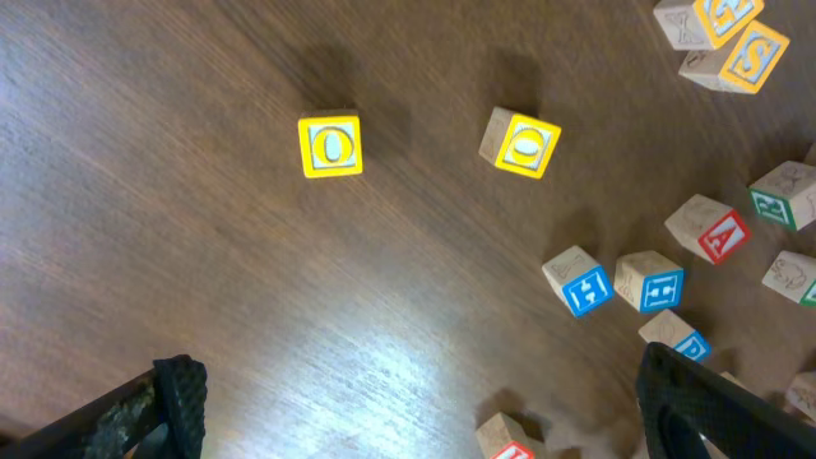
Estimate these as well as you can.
In the eye-in-hand camera, the up/down gap between the gripper's aim and the yellow-faced wooden block seen at (327, 128) is 0.027 m up.
To line up with the yellow-faced wooden block seen at (327, 128), the gripper must shift left.
The arm's lateral step to align the jaws with the pale square-edged wooden cube seen at (650, 276) is 0.163 m right.
Looking down the gripper's axis, the fingertips are behind the pale square-edged wooden cube seen at (650, 276) by 0.165 m.
